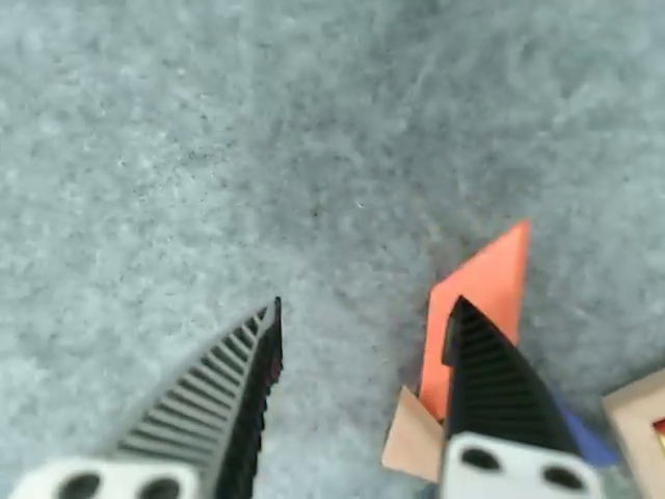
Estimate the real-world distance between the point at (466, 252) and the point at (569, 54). 2.6 inches
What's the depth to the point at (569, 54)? 5.6 inches
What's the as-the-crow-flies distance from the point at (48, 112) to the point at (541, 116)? 6.1 inches
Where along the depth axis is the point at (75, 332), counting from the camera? 6.4 inches
